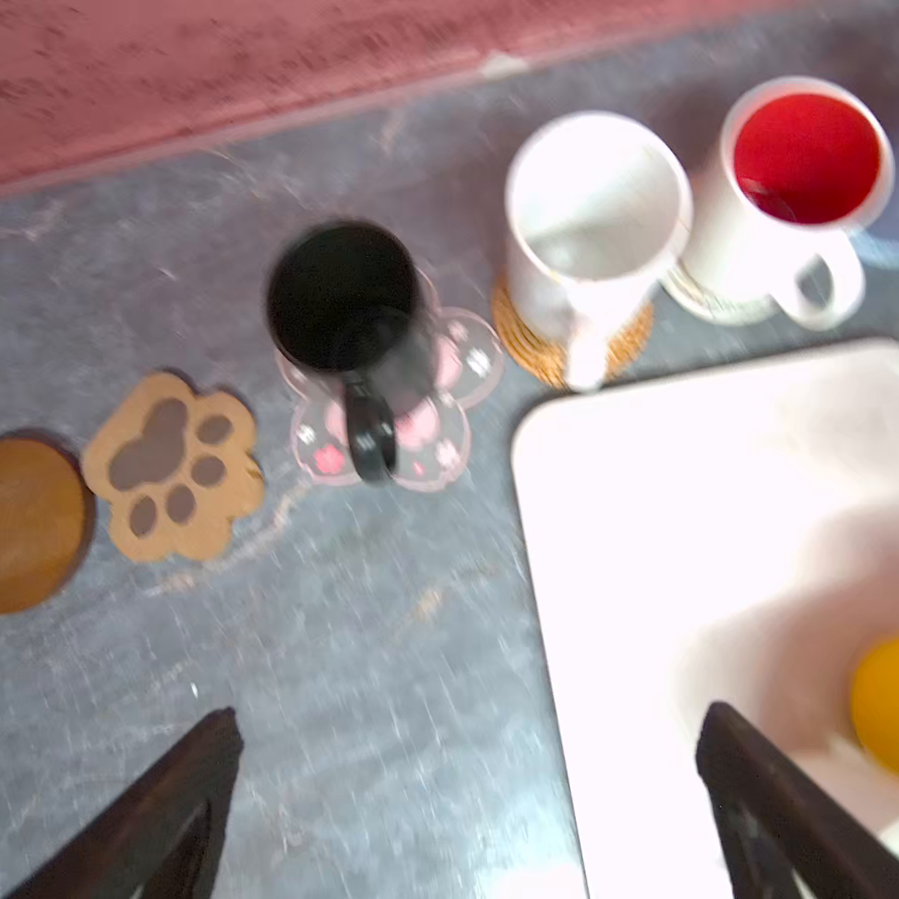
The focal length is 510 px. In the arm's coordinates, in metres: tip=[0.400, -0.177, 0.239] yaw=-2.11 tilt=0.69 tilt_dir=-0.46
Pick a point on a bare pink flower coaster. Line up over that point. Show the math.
Bare pink flower coaster: at (431, 432)
Spot straight below the gripper: (489, 618)
Offset right in the picture ≈ -0.036 m
Offset up in the picture ≈ 0.111 m
Picture right, in the arm's axes = (cos(yaw), sin(yaw)) = (cos(-2.11), sin(-2.11)) = (-0.513, -0.858)
Picture up, in the arm's axes = (-sin(yaw), cos(yaw)) = (0.858, -0.513)
Move = offset right × picture right + offset up × picture up = -0.036 × (-0.513, -0.858) + 0.111 × (0.858, -0.513) = (0.114, -0.026) m
New position = tip + move = (0.400, -0.177) + (0.114, -0.026) = (0.514, -0.203) m
Distance to move = √(0.114² + (-0.026)²) = 0.117 m
Lined up before moving (within 0.02 m)? 0.117 ≥ 0.02, so no
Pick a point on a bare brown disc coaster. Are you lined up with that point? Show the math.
Bare brown disc coaster: at (12, 519)
Spot straight below the gripper: (489, 618)
Offset right in the picture ≈ -0.316 m
Offset up in the picture ≈ 0.060 m
Picture right, in the arm's axes = (cos(yaw), sin(yaw)) = (cos(-2.11), sin(-2.11)) = (-0.513, -0.858)
Picture up, in the arm's axes = (-sin(yaw), cos(yaw)) = (0.858, -0.513)
Move = offset right × picture right + offset up × picture up = -0.316 × (-0.513, -0.858) + 0.060 × (0.858, -0.513) = (0.214, 0.240) m
New position = tip + move = (0.400, -0.177) + (0.214, 0.240) = (0.614, 0.063) m
Distance to move = √(0.214² + 0.240²) = 0.322 m
Lined up (within 0.02 m)? 0.322 ≥ 0.02, so no
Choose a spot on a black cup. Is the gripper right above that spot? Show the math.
Black cup: at (347, 310)
Spot straight below the gripper: (489, 618)
Offset right in the picture ≈ -0.089 m
Offset up in the picture ≈ 0.181 m
Picture right, in the arm's axes = (cos(yaw), sin(yaw)) = (cos(-2.11), sin(-2.11)) = (-0.513, -0.858)
Picture up, in the arm's axes = (-sin(yaw), cos(yaw)) = (0.858, -0.513)
Move = offset right × picture right + offset up × picture up = -0.089 × (-0.513, -0.858) + 0.181 × (0.858, -0.513) = (0.201, -0.016) m
New position = tip + move = (0.400, -0.177) + (0.201, -0.016) = (0.601, -0.193) m
Distance to move = √(0.201² + (-0.016)²) = 0.202 m
Lined up (within 0.02 m)? 0.202 ≥ 0.02, so no
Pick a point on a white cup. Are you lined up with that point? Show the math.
White cup: at (596, 189)
Spot straight below the gripper: (489, 618)
Offset right in the picture ≈ 0.069 m
Offset up in the picture ≈ 0.231 m
Picture right, in the arm's axes = (cos(yaw), sin(yaw)) = (cos(-2.11), sin(-2.11)) = (-0.513, -0.858)
Picture up, in the arm's axes = (-sin(yaw), cos(yaw)) = (0.858, -0.513)
Move = offset right × picture right + offset up × picture up = 0.069 × (-0.513, -0.858) + 0.231 × (0.858, -0.513) = (0.163, -0.178) m
New position = tip + move = (0.400, -0.177) + (0.163, -0.178) = (0.563, -0.355) m
Distance to move = √(0.163² + (-0.178)²) = 0.241 m
Lined up (within 0.02 m)? 0.241 ≥ 0.02, so no
